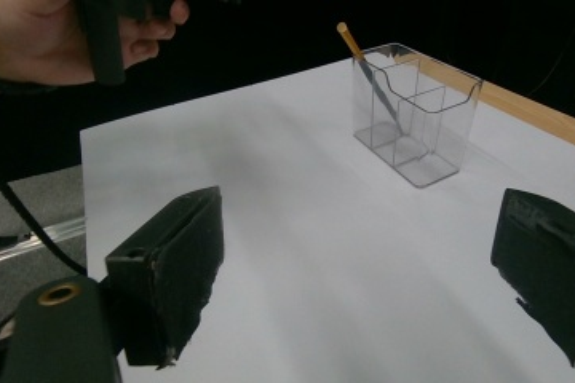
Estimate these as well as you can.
<question>If air were blown at the box seen at (412, 112) from the photo's middle outward, which way would the box seen at (412, 112) be pushed, left or right?
[1] right
[2] left</question>
<answer>[1] right</answer>
<question>A card covers exactly one half of the image, right or left. Which half must it be if the box seen at (412, 112) is showing?
[1] right
[2] left</question>
<answer>[2] left</answer>
